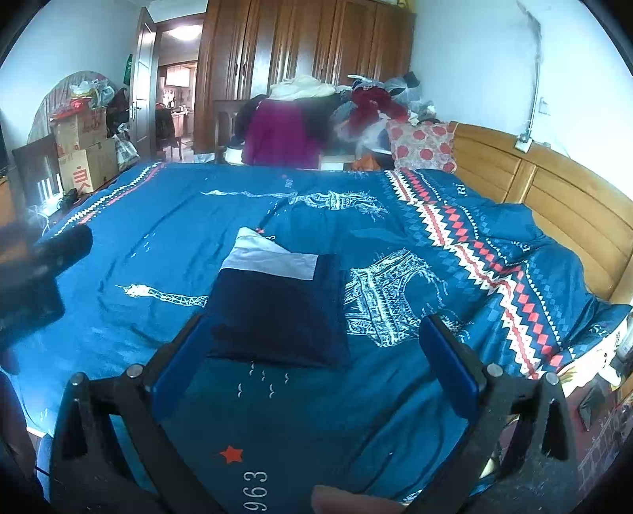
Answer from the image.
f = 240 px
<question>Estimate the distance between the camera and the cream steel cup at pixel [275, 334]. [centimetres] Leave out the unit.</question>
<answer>Can't see any cream steel cup.</answer>
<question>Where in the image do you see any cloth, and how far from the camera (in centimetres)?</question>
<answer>[277, 312], 44.7 centimeters</answer>
